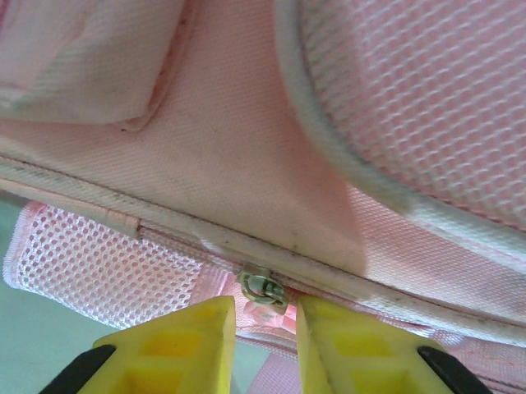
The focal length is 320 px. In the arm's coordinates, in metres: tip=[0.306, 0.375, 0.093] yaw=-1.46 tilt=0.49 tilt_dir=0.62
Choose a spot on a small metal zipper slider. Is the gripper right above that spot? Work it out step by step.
Small metal zipper slider: at (261, 287)
Spot straight below the gripper: (266, 311)
Error right in the image ≈ 0.001 m
Error up in the image ≈ 0.010 m
Image right, in the arm's axes = (cos(yaw), sin(yaw)) = (cos(-1.46), sin(-1.46)) = (0.111, -0.994)
Image up, in the arm's axes = (-sin(yaw), cos(yaw)) = (0.994, 0.111)
Move = error right × image right + error up × image up = 0.001 × (0.111, -0.994) + 0.010 × (0.994, 0.111) = (0.010, 0.000) m
Target = tip + move = (0.306, 0.375) + (0.010, 0.000) = (0.316, 0.375) m
Distance to move = √(0.010² + 0.000²) = 0.010 m
Lined up (within 0.02 m)? 0.010 < 0.02, so yes
